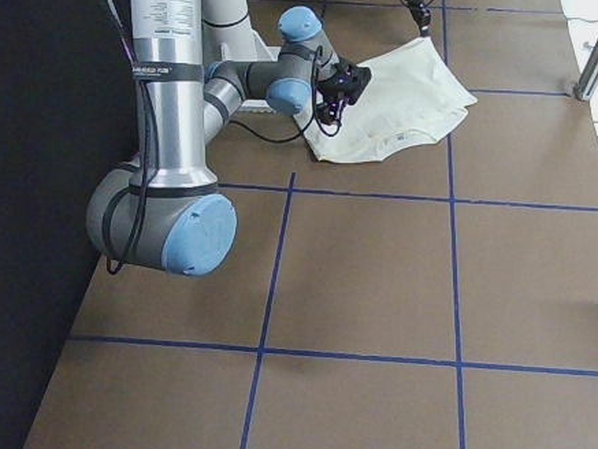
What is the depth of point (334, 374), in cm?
99.0
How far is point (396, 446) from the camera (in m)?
0.916
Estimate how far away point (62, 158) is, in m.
1.048
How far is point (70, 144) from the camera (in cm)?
107.1
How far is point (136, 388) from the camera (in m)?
0.975
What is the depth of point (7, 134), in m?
0.875
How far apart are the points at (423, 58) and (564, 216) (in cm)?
63.4
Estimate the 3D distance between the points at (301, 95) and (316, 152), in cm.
37.7
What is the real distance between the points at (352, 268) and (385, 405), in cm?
29.9
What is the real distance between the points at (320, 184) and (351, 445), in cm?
60.5
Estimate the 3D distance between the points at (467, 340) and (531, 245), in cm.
28.5
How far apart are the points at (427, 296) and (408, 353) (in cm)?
13.6
